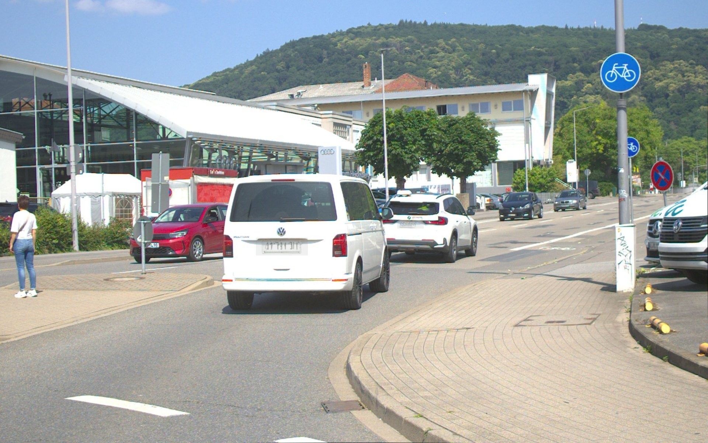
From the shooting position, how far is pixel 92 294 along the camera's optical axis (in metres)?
21.2

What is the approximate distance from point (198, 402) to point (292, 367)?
7.50 ft

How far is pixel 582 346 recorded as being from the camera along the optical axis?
12.4 m

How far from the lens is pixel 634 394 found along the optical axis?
9.32 m

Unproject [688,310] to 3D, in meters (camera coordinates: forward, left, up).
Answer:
(14.47, -3.86, -1.06)

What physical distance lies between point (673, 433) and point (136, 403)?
4.57 metres

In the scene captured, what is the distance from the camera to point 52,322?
17451 mm

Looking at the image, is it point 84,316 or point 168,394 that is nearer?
point 168,394

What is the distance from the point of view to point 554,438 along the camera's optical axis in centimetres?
777

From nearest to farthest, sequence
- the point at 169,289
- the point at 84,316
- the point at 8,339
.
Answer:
the point at 8,339 → the point at 84,316 → the point at 169,289

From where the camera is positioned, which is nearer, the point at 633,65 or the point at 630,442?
the point at 630,442

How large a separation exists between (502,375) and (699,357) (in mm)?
1613

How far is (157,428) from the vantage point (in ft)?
29.8

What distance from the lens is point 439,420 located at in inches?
340

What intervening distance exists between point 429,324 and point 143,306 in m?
5.34

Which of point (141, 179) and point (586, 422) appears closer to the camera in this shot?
point (586, 422)

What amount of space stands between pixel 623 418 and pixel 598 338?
15.8 feet

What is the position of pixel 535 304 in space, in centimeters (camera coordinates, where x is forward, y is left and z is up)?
(1793, -260, -123)

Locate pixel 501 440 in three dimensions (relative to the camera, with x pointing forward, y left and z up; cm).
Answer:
(774, -92, -136)

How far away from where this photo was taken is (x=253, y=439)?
338 inches

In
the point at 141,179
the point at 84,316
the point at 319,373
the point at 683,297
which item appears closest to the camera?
the point at 319,373

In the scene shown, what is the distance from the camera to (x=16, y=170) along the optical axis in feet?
187

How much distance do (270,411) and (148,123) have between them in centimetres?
5728
